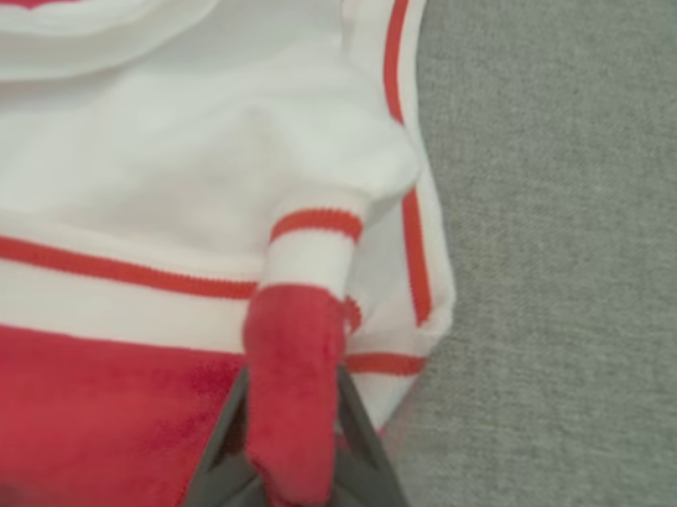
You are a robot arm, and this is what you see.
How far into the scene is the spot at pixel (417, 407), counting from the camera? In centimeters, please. 10.8 centimeters
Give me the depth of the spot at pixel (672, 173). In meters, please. 0.159 meters
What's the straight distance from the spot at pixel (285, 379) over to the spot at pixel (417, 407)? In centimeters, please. 4.1 centimeters
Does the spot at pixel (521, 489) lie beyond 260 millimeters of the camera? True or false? False
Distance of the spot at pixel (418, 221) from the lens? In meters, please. 0.120 meters
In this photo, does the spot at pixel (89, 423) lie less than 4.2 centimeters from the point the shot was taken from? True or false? False
